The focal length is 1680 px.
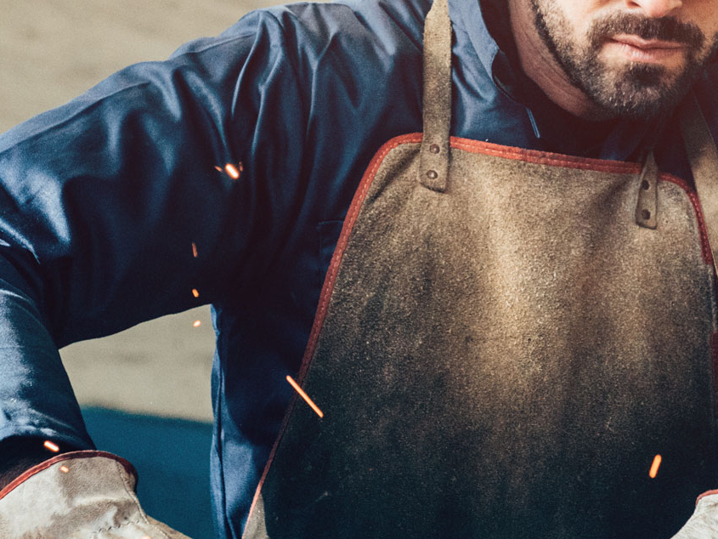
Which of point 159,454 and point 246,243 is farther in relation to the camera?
point 159,454

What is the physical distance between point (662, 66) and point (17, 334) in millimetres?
772

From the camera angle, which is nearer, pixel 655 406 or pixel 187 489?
pixel 655 406

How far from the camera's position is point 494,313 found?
1959mm

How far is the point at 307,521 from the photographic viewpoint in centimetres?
189

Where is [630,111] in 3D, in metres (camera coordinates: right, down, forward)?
(0.31, -0.18, 1.93)

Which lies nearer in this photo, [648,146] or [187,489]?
[648,146]

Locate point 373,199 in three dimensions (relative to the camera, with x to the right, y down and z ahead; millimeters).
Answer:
(17, -80, 1946)

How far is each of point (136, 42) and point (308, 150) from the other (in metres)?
2.26

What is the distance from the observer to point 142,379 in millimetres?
4011

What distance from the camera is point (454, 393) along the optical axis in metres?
1.92

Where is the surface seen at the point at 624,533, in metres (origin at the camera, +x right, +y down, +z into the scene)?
(0.31, 0.31, 1.94)

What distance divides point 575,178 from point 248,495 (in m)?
0.54

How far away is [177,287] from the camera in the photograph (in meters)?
1.88

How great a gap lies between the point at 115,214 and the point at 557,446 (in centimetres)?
56

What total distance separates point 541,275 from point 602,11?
312 mm

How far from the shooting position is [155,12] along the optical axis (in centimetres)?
417

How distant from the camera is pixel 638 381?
197 cm

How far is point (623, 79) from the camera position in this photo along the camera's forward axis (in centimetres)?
190

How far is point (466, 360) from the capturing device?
194 cm

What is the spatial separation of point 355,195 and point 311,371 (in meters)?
0.21
